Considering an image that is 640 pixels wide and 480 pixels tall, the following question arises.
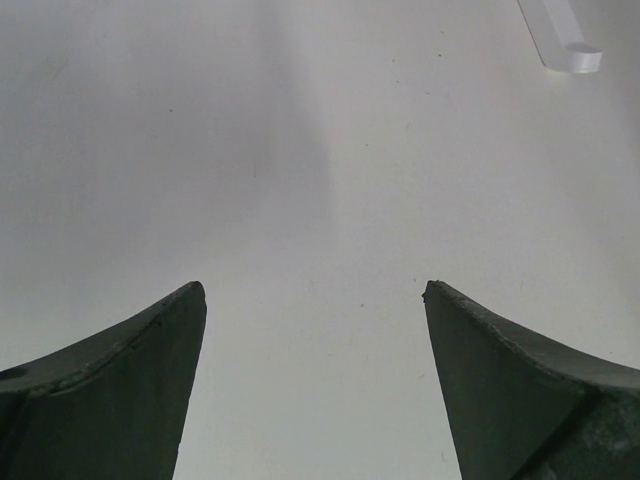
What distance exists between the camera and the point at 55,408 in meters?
0.065

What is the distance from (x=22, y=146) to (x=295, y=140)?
0.415 ft

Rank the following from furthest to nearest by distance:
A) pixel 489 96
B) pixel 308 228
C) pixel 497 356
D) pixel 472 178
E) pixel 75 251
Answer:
pixel 489 96
pixel 472 178
pixel 308 228
pixel 75 251
pixel 497 356

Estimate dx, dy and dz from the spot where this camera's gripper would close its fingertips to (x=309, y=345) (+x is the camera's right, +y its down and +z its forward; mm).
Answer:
(-4, 34, 64)

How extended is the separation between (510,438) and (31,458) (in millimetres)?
83

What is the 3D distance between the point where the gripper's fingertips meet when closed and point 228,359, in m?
0.072

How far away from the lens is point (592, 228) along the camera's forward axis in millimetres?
324

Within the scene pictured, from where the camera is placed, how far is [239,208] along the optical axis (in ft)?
0.703

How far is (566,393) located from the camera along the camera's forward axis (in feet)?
0.213

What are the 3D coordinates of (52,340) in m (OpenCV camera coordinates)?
(-0.107, 0.040, 0.170)

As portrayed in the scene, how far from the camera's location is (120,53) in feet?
0.681

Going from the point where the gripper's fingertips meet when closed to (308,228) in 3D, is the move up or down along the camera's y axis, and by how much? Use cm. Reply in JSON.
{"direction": "up", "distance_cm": 2.4}

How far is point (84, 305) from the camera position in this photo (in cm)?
17.7

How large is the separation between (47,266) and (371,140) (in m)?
0.179

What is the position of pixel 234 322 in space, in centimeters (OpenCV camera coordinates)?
(-4.0, 3.9, 20.1)

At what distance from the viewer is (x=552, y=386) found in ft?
0.227

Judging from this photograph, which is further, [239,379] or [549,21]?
[549,21]

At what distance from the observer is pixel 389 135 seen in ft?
0.866

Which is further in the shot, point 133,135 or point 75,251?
point 133,135

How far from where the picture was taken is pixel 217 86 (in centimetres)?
22.4

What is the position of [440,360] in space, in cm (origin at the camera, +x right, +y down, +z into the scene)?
(3.7, 3.7, 13.2)

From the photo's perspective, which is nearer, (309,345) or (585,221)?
(309,345)

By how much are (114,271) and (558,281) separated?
27.7 cm

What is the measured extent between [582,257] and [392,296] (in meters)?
0.169

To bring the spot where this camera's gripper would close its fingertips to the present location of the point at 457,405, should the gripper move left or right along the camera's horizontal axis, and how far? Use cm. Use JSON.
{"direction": "right", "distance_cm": 3.9}

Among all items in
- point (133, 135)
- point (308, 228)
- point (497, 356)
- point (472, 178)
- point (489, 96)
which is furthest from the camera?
point (489, 96)

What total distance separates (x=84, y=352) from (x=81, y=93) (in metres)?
0.154
